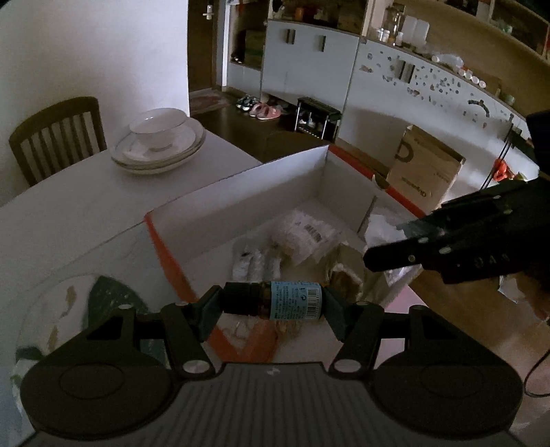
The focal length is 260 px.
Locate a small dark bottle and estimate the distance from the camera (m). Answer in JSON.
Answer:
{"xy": [275, 301], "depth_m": 0.126}

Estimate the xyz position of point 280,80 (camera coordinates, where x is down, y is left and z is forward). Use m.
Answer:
(-1.402, -0.062, 2.102)

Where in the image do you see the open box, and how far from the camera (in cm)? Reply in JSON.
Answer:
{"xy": [240, 192], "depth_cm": 31.3}

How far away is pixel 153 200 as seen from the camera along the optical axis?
0.402 meters

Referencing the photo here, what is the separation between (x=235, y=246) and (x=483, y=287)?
1766mm

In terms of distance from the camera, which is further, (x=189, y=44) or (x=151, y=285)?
(x=189, y=44)

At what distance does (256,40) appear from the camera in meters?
2.015

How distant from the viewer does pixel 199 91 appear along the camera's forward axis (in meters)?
2.687

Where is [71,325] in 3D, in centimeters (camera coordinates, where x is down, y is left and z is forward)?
(12.1, 26.4, 24.1)

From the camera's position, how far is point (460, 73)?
1068mm

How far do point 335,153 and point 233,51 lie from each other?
2.801m

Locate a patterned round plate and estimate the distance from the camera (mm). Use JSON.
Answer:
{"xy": [61, 309], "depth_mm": 250}

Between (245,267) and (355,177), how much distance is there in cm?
20.0

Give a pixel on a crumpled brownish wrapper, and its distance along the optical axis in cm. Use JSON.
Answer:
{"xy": [344, 271], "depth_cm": 28.9}

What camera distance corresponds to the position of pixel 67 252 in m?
0.310

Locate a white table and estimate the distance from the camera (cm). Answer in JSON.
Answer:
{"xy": [86, 202], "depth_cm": 38.2}

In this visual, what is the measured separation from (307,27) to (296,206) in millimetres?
2023

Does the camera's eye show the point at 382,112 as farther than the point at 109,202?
Yes

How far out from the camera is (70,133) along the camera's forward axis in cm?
78.5

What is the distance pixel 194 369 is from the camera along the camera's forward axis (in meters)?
0.059

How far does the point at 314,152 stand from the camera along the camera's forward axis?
1.163 feet

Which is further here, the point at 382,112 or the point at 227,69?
the point at 227,69
